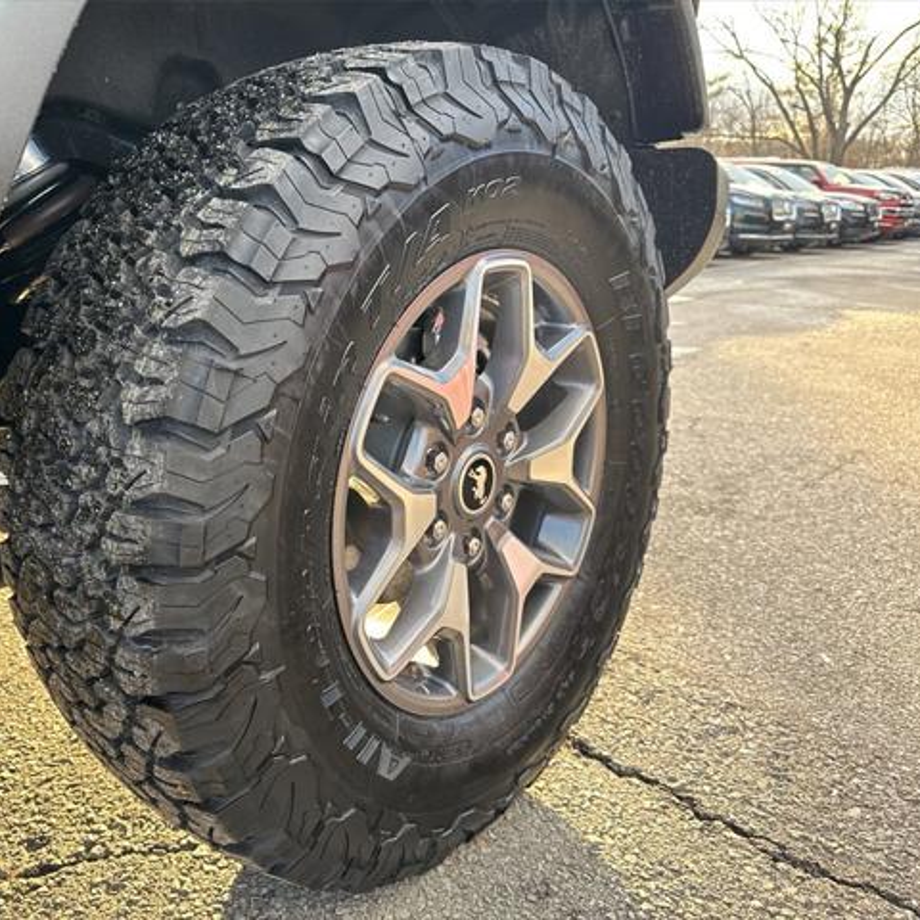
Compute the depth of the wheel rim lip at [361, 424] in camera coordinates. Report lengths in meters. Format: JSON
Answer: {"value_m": 1.52}
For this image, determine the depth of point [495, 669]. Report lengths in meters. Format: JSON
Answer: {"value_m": 1.75}
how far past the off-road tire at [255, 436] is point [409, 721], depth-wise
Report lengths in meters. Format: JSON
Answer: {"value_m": 0.22}
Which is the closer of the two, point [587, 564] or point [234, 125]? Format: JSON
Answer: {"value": "point [234, 125]"}
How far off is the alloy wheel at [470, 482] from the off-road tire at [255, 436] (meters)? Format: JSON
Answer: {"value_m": 0.35}
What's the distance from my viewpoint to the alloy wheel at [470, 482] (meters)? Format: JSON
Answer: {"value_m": 1.69}
